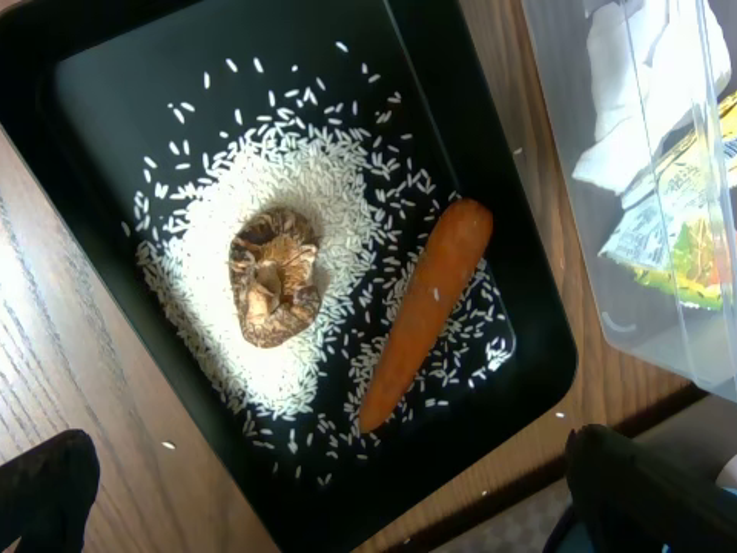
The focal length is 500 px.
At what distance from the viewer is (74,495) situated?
8.4 cm

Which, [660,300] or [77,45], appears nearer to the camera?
[77,45]

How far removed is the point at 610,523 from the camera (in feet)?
0.284

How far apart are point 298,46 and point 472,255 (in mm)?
132

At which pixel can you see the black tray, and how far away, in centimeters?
(69,92), 20.1 centimeters

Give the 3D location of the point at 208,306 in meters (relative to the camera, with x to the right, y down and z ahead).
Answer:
(-0.078, 0.015, 0.237)

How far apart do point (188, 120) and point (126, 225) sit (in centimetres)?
5.5

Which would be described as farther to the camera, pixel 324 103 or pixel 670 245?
pixel 670 245

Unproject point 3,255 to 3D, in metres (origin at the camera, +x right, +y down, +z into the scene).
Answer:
(-0.158, -0.009, 0.203)

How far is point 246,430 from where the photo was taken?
0.841ft

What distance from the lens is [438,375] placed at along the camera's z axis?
297 mm

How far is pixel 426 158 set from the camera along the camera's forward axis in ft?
0.882

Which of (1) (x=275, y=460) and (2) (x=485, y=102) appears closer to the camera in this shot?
(2) (x=485, y=102)

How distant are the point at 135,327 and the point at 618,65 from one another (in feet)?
0.839

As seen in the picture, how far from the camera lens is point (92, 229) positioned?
21.1cm

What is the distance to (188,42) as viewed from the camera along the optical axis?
215 millimetres

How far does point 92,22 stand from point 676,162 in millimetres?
260

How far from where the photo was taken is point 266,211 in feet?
0.785
